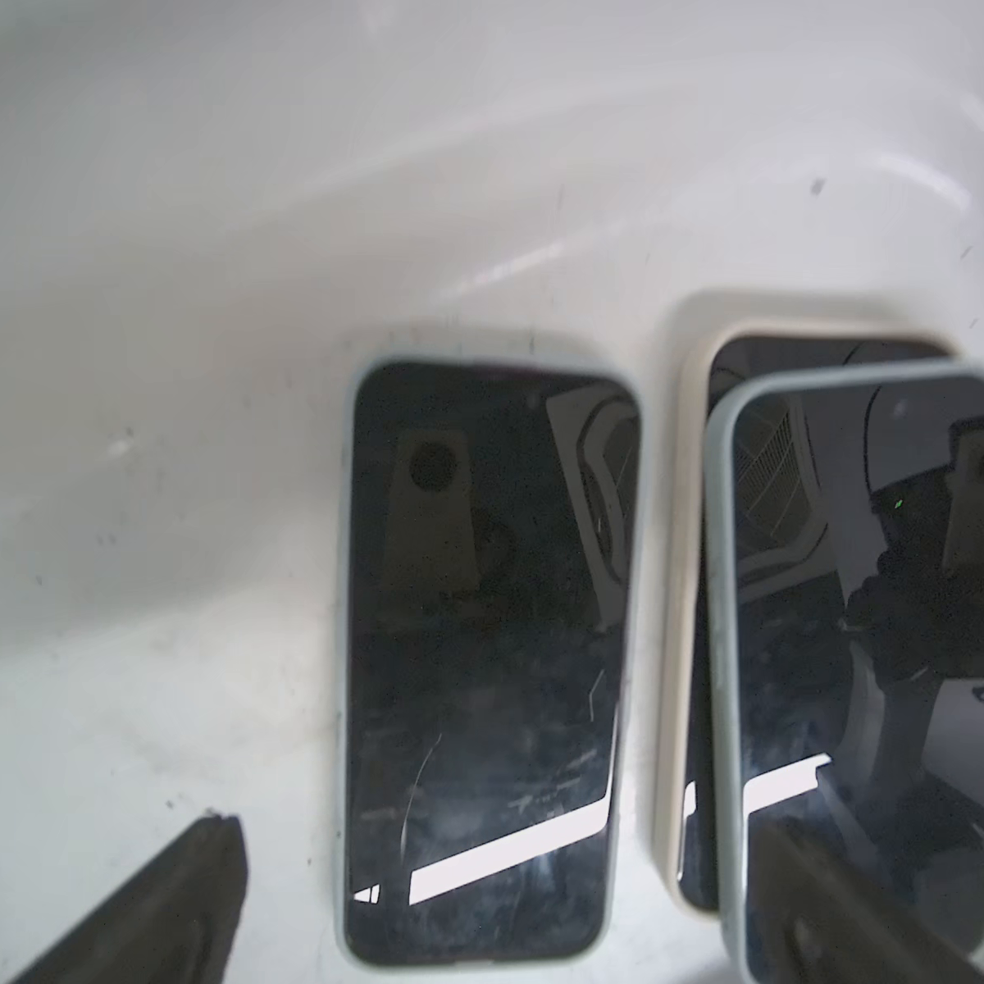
What's the remaining forward stroke to the phone located at (491, 510)? (in centimeters) Leave out the unit.
5.7
The phone located at (491, 510) sideways from the fingers: how far? (in centimeters)
0.4 right
need the TCP aimed at the phone located at (491, 510), camera frame up or down?
up
